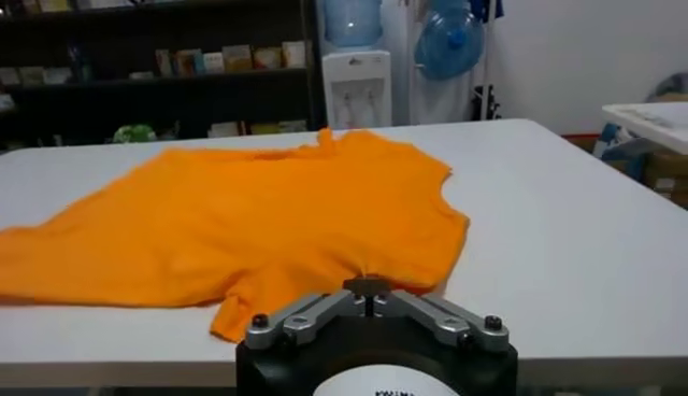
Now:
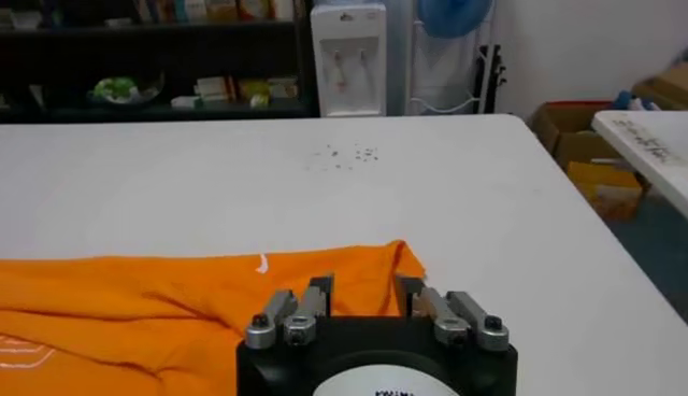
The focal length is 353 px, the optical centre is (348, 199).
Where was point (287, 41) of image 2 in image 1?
[299, 87]
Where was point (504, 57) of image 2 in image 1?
[497, 97]
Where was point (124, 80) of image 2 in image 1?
[142, 126]
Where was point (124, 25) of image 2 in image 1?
[146, 77]
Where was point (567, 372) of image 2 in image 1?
[632, 271]
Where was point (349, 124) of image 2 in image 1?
[379, 131]
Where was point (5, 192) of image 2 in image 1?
[71, 190]
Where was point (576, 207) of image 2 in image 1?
[603, 171]
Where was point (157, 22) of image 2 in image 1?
[177, 73]
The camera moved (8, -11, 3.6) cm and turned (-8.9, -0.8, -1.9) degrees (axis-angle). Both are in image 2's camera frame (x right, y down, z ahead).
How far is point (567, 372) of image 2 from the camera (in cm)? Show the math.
In image 1: (632, 271)
Lens distortion: small
Corrected for the turn = (632, 271) rotated by (8.9, 0.8, 1.9) degrees = (632, 225)
Disparity in y = 225 - 372 = -147 px
Pixels from centre = 225 - 199 = 26 px
Depth = (focal length * move down - pixels from centre * move ahead) / disparity = (353 * (-11) - 26 * 3.6) / (-147) = (-3883 - 93.6) / (-147) = -3976.6 / (-147) = 27.1 cm
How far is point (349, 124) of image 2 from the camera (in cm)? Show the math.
In image 1: (379, 131)
Lens distortion: small
Corrected for the turn = (379, 131) rotated by (8.9, 0.8, 1.9) degrees = (389, 73)
Disparity in y = 73 - 124 = -51 px
Pixels from centre = 73 - 199 = -126 px
Depth = (focal length * move down - pixels from centre * move ahead) / disparity = (353 * (-11) - (-126) * 3.6) / (-51) = (-3883 - (-453.6)) / (-51) = -3429.4 / (-51) = 67.2 cm
